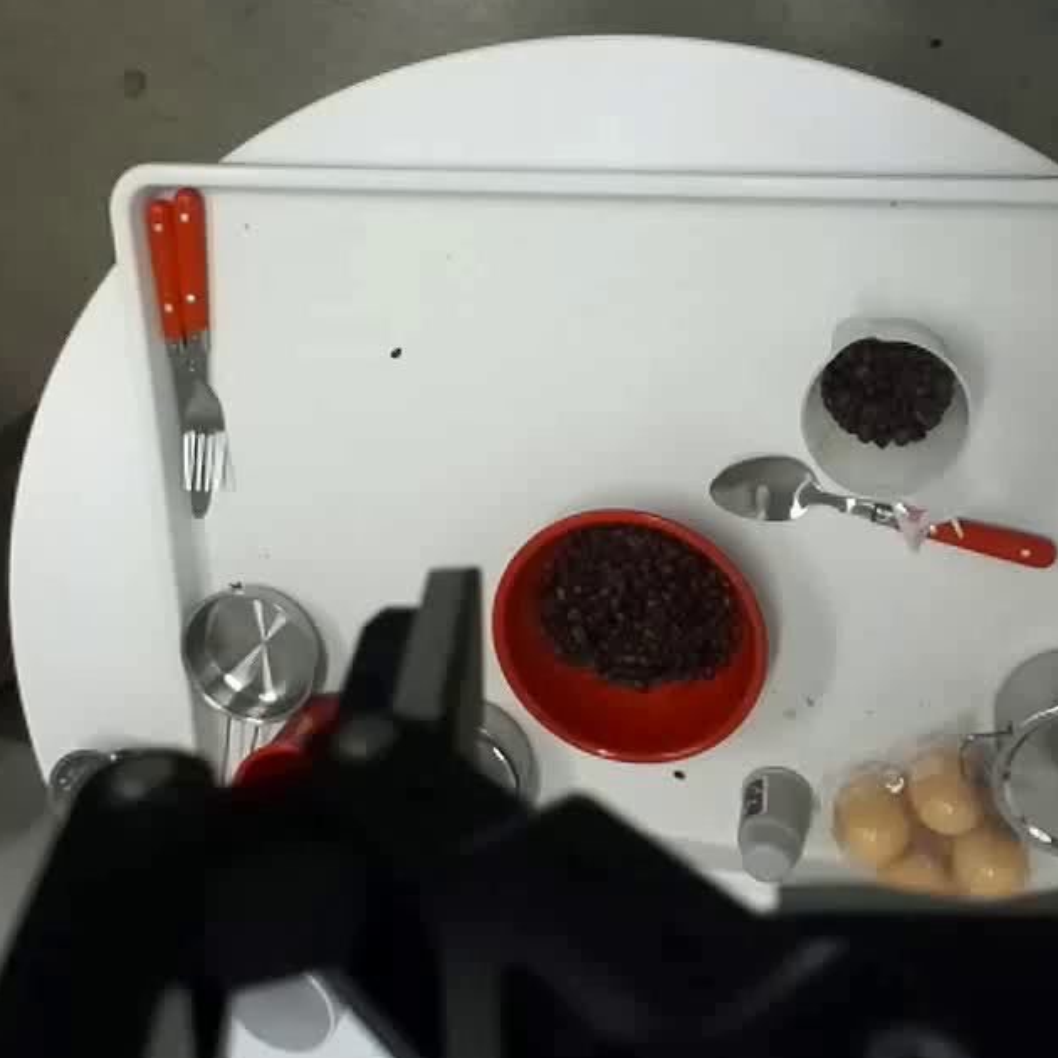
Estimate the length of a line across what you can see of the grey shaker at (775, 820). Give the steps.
Real span: about 7.2 cm
Edge pixels: (767, 882), (783, 768)
Span in pixels = sqrt((783 - 767)^2 + (882 - 768)^2) = 115 px
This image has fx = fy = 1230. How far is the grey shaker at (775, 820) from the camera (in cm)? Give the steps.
Depth = focal length * real span / span in pixels = 1230 * 7.2 / 115 = 77.0 cm
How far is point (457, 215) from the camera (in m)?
0.73
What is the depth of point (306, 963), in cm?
11.4
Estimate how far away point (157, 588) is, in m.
0.89
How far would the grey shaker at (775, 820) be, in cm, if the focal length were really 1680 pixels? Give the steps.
Depth = focal length * real span / span in pixels = 1680 * 7.2 / 115 = 105.2 cm
